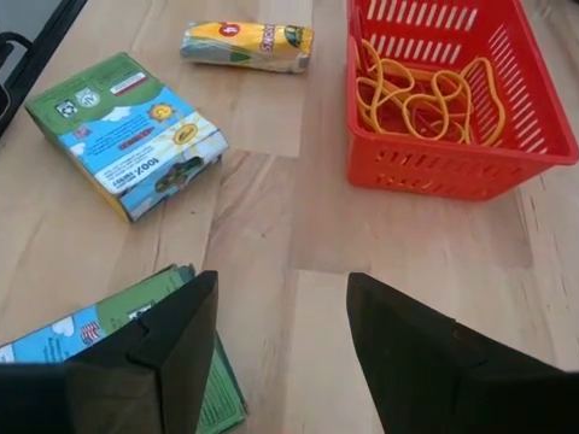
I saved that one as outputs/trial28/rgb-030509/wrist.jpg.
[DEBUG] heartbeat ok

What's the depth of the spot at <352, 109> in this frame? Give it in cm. 20.4
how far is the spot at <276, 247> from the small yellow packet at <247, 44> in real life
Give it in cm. 15.3
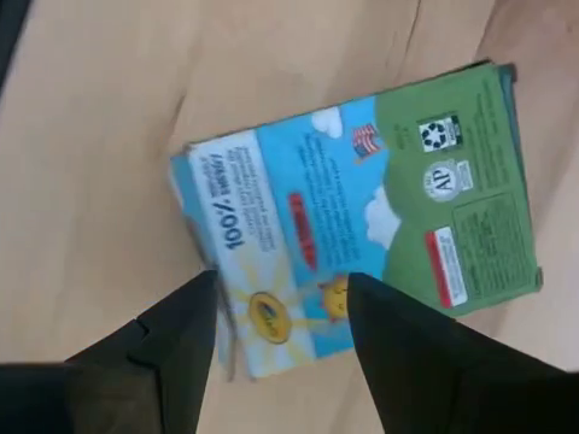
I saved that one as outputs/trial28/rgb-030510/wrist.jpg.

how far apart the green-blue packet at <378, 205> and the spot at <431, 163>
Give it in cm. 2.0
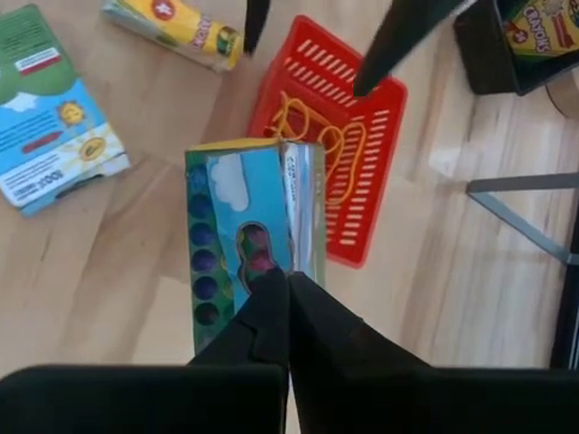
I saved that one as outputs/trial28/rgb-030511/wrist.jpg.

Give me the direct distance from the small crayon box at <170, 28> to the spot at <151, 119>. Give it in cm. 6.2
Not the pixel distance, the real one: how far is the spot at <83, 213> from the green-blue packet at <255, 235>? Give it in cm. 18.0
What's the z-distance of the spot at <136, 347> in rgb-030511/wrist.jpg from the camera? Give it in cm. 26.4
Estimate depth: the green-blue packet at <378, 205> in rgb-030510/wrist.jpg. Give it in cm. 11.9
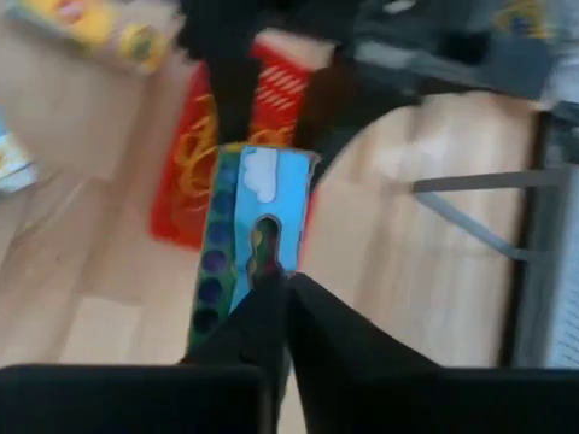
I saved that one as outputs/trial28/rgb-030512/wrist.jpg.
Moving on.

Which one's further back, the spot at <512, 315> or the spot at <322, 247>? spot at <512, 315>
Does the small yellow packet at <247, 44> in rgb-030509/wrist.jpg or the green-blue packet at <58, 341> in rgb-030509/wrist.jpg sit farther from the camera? small yellow packet
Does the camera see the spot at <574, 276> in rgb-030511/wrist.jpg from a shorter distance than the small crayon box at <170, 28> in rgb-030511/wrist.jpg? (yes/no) No.
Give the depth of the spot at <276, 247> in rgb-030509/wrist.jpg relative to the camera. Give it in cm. 22.1
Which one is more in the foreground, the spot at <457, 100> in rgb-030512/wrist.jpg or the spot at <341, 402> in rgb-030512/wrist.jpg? spot at <341, 402> in rgb-030512/wrist.jpg
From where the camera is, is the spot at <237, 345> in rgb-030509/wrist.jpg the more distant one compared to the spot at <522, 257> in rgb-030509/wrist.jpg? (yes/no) No.
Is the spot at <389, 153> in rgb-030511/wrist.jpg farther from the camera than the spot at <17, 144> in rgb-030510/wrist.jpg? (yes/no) Yes.
